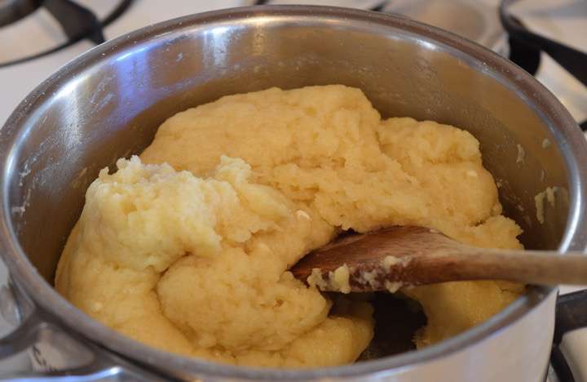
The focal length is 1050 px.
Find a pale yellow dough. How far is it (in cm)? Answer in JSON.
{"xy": [267, 216], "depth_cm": 36.8}
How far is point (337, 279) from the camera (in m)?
0.35
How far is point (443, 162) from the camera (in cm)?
39.8
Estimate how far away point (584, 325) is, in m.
0.36
